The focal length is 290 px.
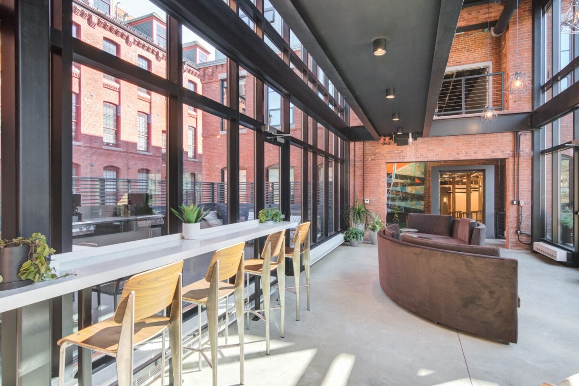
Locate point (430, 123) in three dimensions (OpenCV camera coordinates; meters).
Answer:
(3.04, -1.50, 6.21)

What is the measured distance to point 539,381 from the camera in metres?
2.20

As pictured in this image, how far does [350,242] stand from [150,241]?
6.35 m

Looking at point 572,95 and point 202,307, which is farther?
point 572,95

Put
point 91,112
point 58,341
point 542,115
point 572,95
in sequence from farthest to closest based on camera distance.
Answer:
point 542,115, point 572,95, point 91,112, point 58,341

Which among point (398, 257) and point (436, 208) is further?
point (436, 208)

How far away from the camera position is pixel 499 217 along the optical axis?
9359 millimetres

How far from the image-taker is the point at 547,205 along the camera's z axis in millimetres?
6688

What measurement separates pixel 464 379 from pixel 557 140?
21.5ft

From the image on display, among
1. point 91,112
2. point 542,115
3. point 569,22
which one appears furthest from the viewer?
point 542,115

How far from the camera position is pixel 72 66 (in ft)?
5.92

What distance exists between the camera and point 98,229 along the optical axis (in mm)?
2301

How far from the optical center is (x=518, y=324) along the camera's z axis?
3.19m

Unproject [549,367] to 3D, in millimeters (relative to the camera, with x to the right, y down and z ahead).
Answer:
(2166, 1455, 2393)

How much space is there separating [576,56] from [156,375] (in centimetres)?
811

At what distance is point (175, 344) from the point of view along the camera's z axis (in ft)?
5.27

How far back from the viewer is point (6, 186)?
54.9 inches

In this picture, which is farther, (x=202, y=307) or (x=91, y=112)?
(x=202, y=307)

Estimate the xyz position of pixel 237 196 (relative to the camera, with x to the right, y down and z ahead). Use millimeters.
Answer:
(-606, 38, 3373)

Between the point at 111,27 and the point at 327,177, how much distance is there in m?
5.25

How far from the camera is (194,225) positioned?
2.38m

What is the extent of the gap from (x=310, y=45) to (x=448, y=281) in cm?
284

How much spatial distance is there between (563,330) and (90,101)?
194 inches
